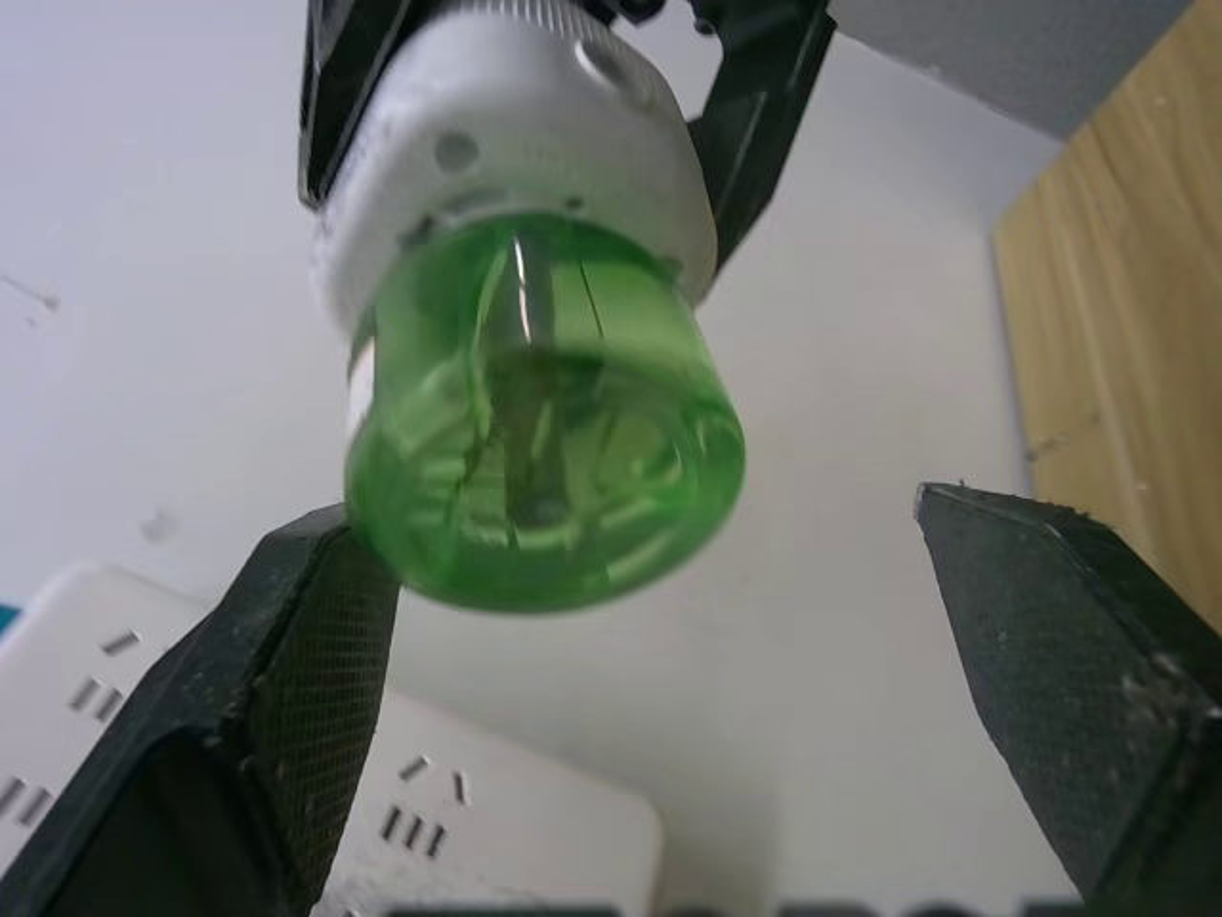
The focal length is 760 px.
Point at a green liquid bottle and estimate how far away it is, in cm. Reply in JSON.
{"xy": [562, 344], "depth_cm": 7.8}
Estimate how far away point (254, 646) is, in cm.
6.4
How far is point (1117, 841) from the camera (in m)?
0.064
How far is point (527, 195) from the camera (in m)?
0.096
